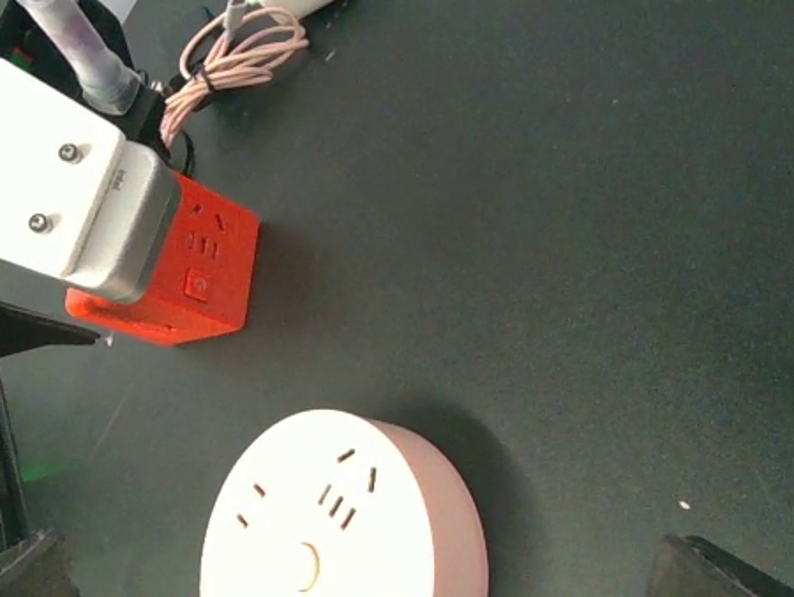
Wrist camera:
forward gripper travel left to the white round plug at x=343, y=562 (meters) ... 0.083
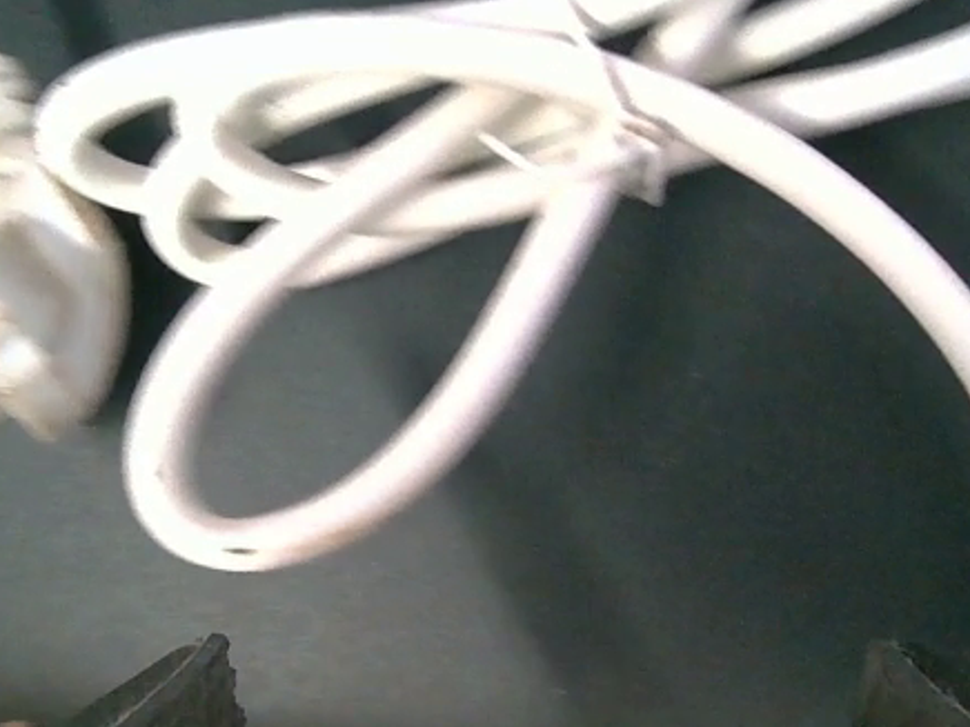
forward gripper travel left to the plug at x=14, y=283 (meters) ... 0.043
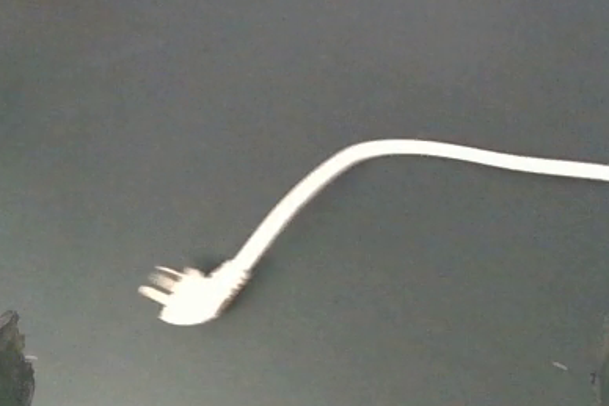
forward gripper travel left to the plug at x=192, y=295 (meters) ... 0.227
